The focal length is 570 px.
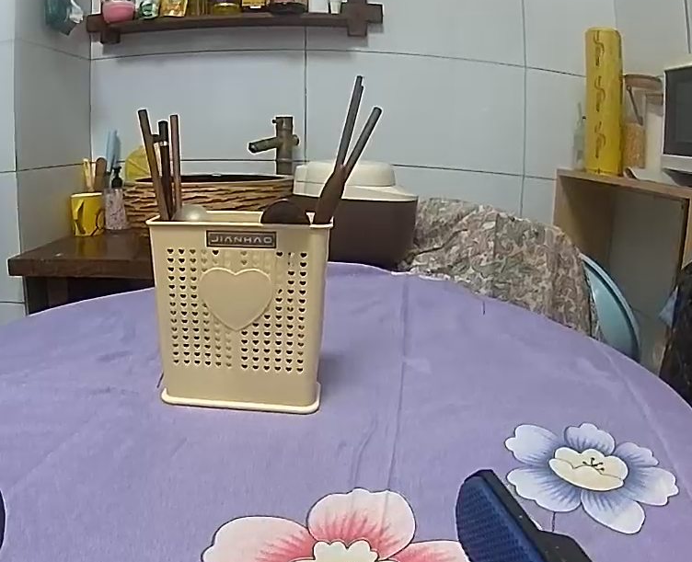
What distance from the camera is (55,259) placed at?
3.366 ft

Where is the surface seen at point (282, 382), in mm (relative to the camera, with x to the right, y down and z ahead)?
(-50, 81, 448)

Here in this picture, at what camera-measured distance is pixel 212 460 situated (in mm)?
371

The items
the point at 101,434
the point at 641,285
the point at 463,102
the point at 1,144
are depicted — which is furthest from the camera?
the point at 463,102

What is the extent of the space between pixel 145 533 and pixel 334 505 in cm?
11.7

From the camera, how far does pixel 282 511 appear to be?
1.063 feet

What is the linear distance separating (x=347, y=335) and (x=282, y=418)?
20.4 cm

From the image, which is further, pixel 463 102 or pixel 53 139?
pixel 463 102

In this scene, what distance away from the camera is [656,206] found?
1.253 m

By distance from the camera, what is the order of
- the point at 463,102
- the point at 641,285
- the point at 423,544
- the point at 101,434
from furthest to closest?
the point at 463,102 → the point at 641,285 → the point at 101,434 → the point at 423,544

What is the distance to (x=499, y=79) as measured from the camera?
4.655ft

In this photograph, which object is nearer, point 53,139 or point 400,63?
point 53,139

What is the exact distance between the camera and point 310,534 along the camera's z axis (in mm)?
304

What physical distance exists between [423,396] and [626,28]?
1367mm

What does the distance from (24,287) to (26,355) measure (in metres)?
0.694

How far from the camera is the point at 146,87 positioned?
1.394 m

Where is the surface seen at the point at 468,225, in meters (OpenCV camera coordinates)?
(0.235, -0.105, 1.056)

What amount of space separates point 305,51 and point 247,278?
1.136 meters

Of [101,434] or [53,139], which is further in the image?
[53,139]

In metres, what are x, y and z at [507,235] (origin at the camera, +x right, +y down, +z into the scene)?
(0.305, -0.087, 1.034)

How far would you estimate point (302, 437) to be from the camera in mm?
414

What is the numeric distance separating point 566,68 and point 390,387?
4.175ft

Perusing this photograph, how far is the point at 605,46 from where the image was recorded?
1.195m
